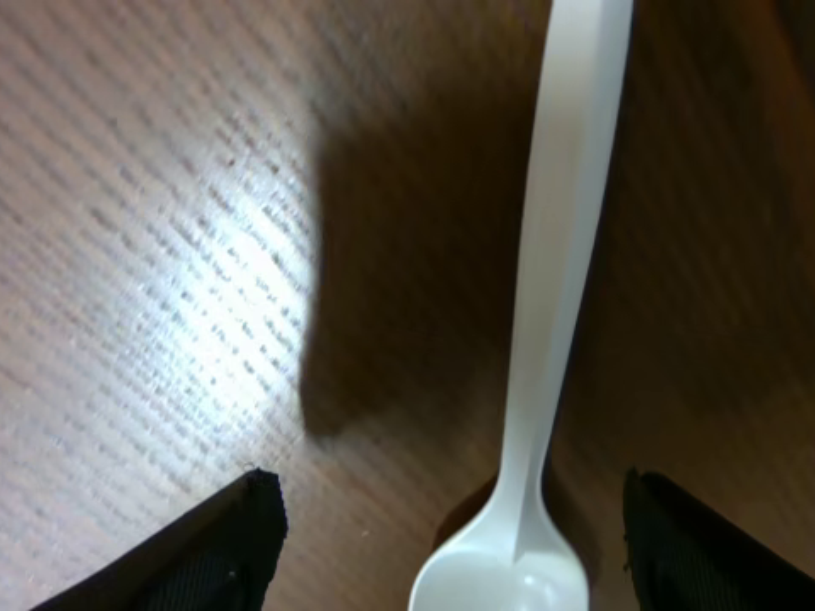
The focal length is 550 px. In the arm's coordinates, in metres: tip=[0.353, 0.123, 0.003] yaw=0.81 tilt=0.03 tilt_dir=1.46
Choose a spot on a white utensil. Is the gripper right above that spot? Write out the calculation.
White utensil: pixel (505, 567)
Spot straight below the gripper: (440, 443)
Gap right in the image ≈ 0.014 m
Gap up in the image ≈ -0.026 m
Image right, in the arm's axes = (cos(yaw), sin(yaw)) = (cos(0.81), sin(0.81)) = (0.689, 0.724)
Image up, in the arm's axes = (-sin(yaw), cos(yaw)) = (-0.724, 0.689)
Move = gap right × image right + gap up × image up = 0.014 × (0.689, 0.724) + (-0.026) × (-0.724, 0.689) = (0.028, -0.008) m
New position = tip + move = (0.353, 0.123) + (0.028, -0.008) = (0.381, 0.115) m
Distance to move = √(0.028² + (-0.008)²) = 0.029 m
Lined up (within 0.02 m)? 0.029 ≥ 0.02, so no
